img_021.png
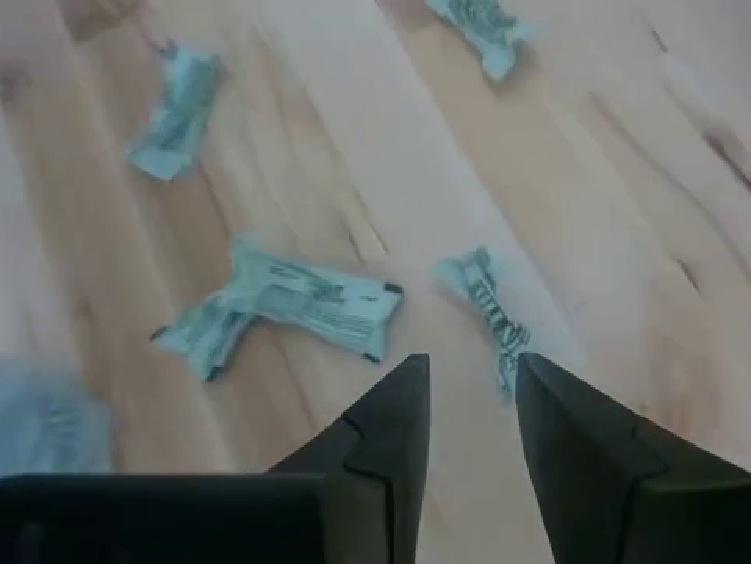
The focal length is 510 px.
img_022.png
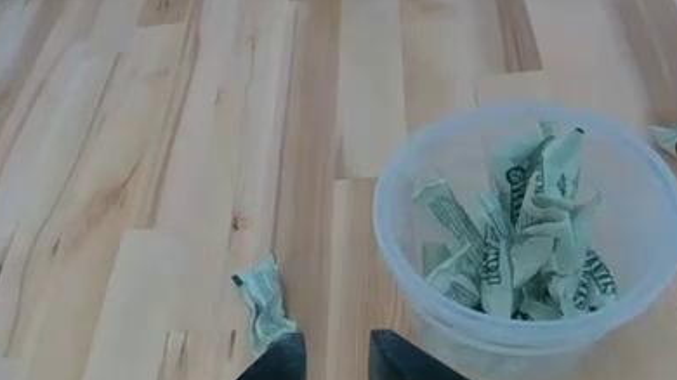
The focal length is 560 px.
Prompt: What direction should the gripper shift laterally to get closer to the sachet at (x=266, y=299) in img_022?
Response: left

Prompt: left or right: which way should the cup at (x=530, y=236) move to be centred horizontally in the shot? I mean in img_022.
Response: left

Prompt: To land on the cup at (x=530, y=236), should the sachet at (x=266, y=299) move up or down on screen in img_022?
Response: up

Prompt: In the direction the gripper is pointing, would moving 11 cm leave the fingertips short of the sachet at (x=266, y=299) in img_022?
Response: yes

